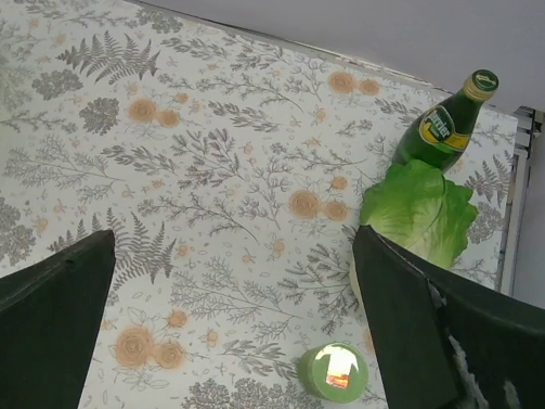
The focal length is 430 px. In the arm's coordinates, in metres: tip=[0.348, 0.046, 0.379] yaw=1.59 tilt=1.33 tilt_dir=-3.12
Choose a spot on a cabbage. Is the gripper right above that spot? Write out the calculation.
Cabbage: pixel (423, 212)
Spot straight below the gripper: (238, 344)
Gap right in the image ≈ 0.190 m
Gap up in the image ≈ 0.117 m
Image right, in the arm's axes = (cos(yaw), sin(yaw)) = (cos(1.59), sin(1.59)) = (-0.019, 1.000)
Image up, in the arm's axes = (-sin(yaw), cos(yaw)) = (-1.000, -0.019)
Move = gap right × image right + gap up × image up = 0.190 × (-0.019, 1.000) + 0.117 × (-1.000, -0.019) = (-0.121, 0.188) m
Target = tip + move = (0.348, 0.046) + (-0.121, 0.188) = (0.227, 0.234) m
Distance to move = √((-0.121)² + 0.188²) = 0.224 m
Lined up (within 0.02 m)? 0.224 ≥ 0.02, so no
